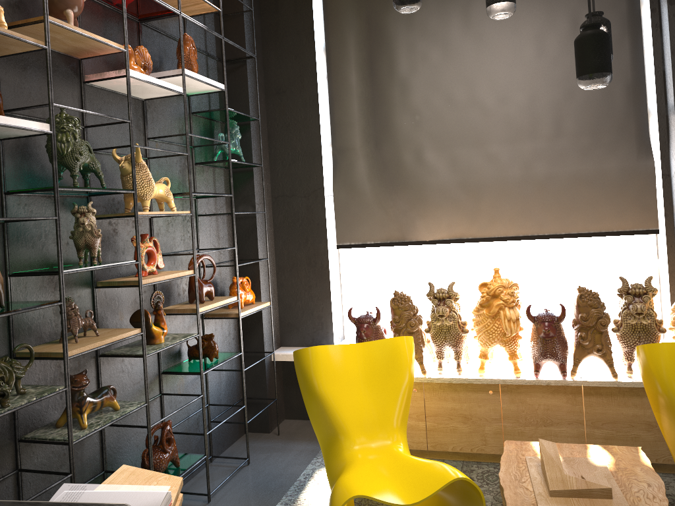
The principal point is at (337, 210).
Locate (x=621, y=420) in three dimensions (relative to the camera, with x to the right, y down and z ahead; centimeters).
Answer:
(159, 117, 327)

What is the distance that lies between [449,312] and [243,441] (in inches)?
70.5

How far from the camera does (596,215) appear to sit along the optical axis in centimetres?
386

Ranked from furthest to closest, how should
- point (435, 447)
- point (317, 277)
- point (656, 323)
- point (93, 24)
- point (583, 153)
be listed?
point (317, 277)
point (583, 153)
point (435, 447)
point (656, 323)
point (93, 24)

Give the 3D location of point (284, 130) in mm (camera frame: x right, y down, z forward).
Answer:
(-410, -618, 4505)

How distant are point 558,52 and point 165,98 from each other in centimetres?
259

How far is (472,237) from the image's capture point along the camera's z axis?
410 centimetres

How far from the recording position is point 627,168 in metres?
3.80

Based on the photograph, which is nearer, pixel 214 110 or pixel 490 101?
pixel 214 110

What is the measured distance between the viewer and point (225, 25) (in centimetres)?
432

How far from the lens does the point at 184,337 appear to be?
3.14 metres

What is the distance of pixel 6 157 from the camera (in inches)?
94.9

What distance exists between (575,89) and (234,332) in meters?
2.89

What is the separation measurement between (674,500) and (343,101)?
10.3 ft

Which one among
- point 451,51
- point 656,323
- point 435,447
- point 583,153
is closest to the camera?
point 656,323

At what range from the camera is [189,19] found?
11.0ft

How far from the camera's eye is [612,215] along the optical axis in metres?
3.83

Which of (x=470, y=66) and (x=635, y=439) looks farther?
(x=470, y=66)

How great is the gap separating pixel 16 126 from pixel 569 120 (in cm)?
327

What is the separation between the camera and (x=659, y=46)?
12.3ft

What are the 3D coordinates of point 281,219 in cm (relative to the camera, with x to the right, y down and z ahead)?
(-44, 6, 452)

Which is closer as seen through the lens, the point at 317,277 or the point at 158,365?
the point at 158,365

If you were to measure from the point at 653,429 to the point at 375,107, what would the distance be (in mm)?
2677
